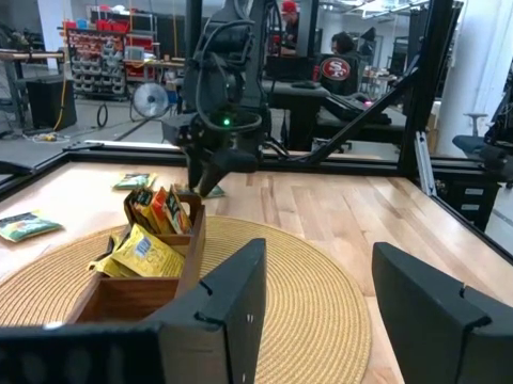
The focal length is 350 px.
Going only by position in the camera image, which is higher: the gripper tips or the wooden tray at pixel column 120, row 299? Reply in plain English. The gripper tips are higher in the camera image.
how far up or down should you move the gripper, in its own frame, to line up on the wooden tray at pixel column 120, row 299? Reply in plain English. The up/down offset of the wooden tray at pixel column 120, row 299 from the tool axis, in the tool frame, is 12.2cm down.
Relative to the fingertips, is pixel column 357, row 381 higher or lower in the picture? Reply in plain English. In the picture, pixel column 357, row 381 appears lower than the fingertips.
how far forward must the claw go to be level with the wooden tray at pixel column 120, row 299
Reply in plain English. The approach depth from the fingertips to the wooden tray at pixel column 120, row 299 is about 14.0cm.
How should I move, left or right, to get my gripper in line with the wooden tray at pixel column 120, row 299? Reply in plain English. To center on the wooden tray at pixel column 120, row 299, the arm must translate left.
